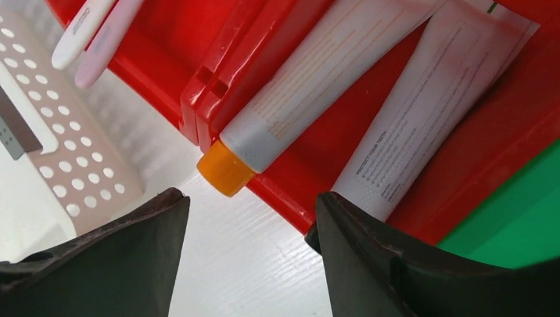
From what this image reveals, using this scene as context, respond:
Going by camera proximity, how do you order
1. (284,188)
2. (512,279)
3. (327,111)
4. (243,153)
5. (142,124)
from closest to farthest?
(512,279) → (243,153) → (284,188) → (327,111) → (142,124)

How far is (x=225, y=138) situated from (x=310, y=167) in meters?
0.073

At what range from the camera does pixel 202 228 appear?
0.271 m

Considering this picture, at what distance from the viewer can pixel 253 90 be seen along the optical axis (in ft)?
0.564

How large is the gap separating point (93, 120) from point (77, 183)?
0.228 feet

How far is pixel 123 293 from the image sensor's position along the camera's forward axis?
76 millimetres

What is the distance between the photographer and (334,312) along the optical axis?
122 mm

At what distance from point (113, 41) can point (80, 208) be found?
0.351ft

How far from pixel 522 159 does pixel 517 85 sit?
0.165 ft

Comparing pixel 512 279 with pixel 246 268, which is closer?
pixel 512 279

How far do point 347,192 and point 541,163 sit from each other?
0.078 metres

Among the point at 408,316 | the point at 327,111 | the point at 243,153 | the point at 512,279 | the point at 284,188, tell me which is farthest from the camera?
the point at 327,111

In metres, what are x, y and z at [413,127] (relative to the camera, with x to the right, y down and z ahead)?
(0.067, -0.015, 0.174)

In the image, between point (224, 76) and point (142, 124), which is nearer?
point (224, 76)

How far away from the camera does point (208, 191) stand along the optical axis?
261mm

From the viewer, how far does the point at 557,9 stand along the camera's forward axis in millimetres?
173

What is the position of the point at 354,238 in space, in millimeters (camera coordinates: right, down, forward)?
(21, 22, 97)

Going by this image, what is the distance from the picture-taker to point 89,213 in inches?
8.33

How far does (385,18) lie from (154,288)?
6.62 inches

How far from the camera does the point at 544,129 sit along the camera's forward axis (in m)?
0.129

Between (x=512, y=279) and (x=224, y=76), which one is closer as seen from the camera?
(x=512, y=279)

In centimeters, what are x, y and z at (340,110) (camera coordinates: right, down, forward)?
(3.9, -3.1, 22.0)

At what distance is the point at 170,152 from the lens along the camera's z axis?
0.854 feet
